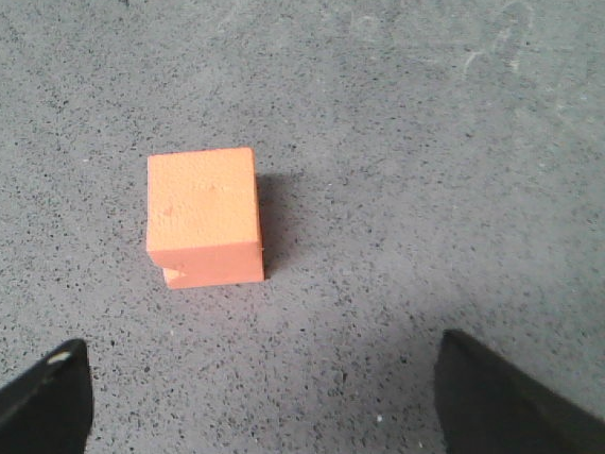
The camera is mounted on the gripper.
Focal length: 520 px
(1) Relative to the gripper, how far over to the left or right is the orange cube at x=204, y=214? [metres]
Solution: Left: 0.035 metres
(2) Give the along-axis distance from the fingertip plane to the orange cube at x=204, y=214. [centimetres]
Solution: 16.5 centimetres
